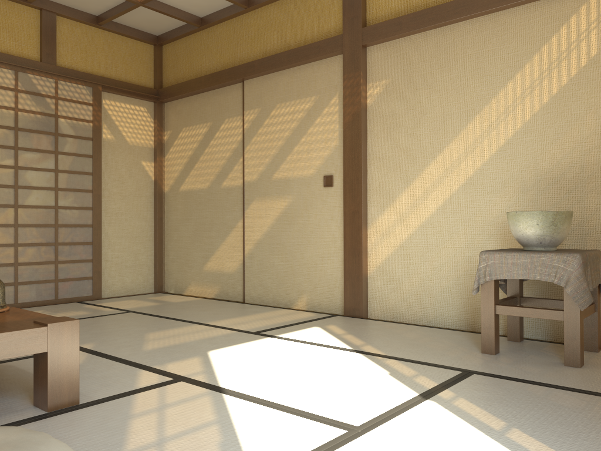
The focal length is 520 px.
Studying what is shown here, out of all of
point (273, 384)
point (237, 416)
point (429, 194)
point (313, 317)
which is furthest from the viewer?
point (313, 317)

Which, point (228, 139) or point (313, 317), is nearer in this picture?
point (313, 317)

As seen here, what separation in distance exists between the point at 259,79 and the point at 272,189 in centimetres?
111

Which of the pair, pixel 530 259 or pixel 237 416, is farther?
pixel 530 259

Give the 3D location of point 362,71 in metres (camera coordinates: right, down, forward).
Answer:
(0.50, -1.25, 4.24)

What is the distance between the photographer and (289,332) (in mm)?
3634

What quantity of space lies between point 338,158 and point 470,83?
1.25m

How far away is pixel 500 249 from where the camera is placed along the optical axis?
314 cm

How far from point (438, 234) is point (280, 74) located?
7.19ft

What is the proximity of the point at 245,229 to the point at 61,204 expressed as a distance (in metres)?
1.84

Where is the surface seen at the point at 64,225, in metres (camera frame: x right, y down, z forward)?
(-2.35, 0.00, 5.19)

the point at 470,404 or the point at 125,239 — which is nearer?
the point at 470,404

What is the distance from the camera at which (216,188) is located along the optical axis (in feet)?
18.2

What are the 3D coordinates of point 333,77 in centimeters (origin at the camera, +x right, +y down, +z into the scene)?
(28, -129, 452)

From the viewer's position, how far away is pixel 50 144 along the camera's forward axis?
510cm

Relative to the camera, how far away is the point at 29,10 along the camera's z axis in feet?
16.6

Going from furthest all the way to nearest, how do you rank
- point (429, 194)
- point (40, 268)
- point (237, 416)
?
point (40, 268), point (429, 194), point (237, 416)

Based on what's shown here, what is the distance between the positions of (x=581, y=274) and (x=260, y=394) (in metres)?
1.73

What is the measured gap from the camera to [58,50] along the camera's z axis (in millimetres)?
5268

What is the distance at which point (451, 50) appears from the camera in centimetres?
382

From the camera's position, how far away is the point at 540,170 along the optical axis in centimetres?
342

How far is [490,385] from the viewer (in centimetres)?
239

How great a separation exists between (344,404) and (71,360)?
1131 millimetres
